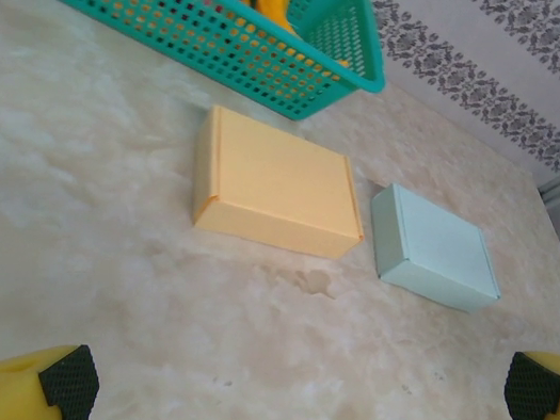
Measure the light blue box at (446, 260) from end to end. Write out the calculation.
Real span ~ 16.4 cm
Edge pixels: (372, 224), (497, 286)
Span in pixels = sqrt((497 - 372)**2 + (286 - 224)**2) = 140 px
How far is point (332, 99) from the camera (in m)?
0.446
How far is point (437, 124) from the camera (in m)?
0.736
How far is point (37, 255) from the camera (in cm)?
26.3
